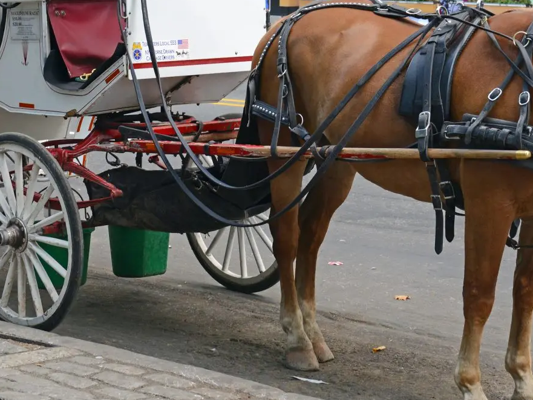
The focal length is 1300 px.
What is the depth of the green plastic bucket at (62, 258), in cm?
688.3
